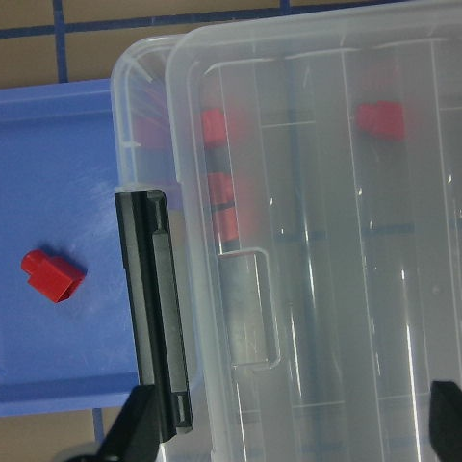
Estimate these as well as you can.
**Hey, how wide's the red block at x=54, y=276?**
About 3.9 centimetres.

**Please, the length of the red block at x=54, y=276?**
About 5.9 centimetres, I think.

